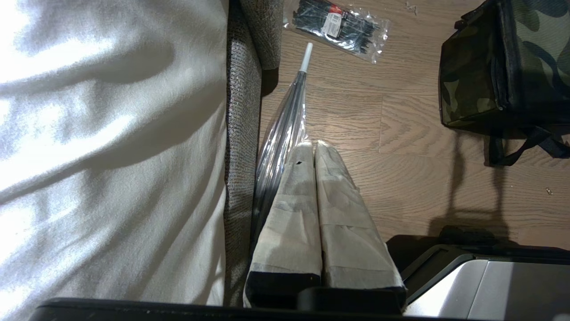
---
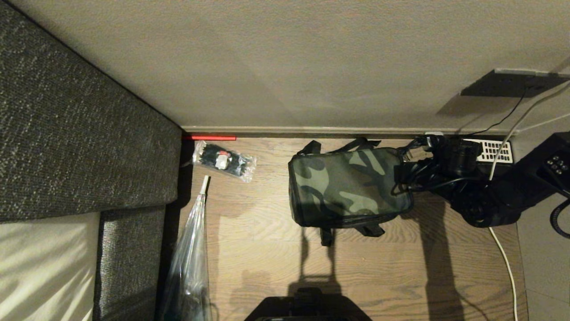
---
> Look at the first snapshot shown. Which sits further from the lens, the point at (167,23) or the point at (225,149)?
The point at (225,149)
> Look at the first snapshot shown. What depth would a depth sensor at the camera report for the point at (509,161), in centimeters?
Approximately 57.8 cm
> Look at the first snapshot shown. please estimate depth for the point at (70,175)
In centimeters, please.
Approximately 10.4 cm
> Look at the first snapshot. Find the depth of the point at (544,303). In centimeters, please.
Approximately 37.0 cm
